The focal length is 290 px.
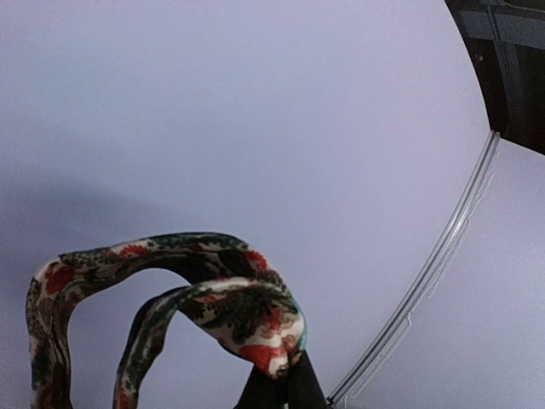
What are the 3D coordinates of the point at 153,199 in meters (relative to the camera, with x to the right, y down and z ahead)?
(-0.121, -0.013, 0.257)

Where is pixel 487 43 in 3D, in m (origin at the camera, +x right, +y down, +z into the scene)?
(2.104, -1.714, 2.021)

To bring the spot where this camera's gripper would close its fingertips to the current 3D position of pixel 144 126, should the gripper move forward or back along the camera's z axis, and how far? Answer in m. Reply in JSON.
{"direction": "forward", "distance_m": 0.132}

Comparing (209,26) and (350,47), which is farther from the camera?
(350,47)

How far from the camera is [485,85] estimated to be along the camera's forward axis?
2.39m

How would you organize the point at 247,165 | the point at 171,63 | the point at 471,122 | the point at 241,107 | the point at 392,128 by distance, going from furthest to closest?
the point at 471,122, the point at 392,128, the point at 247,165, the point at 241,107, the point at 171,63

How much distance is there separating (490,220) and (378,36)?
0.60 meters

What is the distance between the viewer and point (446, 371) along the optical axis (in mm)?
594

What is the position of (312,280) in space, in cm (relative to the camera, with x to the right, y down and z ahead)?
(5.3, 10.8, 44.8)

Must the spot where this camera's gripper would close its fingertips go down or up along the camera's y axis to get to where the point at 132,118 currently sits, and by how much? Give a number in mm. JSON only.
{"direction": "up", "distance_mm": 134}

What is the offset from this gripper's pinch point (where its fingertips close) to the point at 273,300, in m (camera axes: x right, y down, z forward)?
(-0.003, -0.025, -0.003)

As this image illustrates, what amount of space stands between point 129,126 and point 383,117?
0.33 m

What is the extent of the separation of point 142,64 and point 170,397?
1.531 ft

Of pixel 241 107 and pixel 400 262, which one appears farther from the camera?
pixel 400 262

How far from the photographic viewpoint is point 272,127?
29.7cm

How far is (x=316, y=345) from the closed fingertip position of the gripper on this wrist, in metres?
0.52

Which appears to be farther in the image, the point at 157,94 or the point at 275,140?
the point at 275,140

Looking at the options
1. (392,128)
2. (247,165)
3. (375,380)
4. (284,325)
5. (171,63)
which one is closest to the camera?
(284,325)

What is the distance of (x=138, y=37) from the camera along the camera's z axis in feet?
0.62

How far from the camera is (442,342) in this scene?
2.074ft

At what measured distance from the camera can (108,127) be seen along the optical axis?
0.679 ft

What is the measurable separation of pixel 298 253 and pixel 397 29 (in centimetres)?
35.2

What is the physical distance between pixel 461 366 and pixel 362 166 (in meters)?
0.61

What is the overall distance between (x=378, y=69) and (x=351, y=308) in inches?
17.94

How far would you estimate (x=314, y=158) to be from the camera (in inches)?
13.65

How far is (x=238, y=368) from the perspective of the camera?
442mm

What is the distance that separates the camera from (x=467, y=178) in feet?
2.15
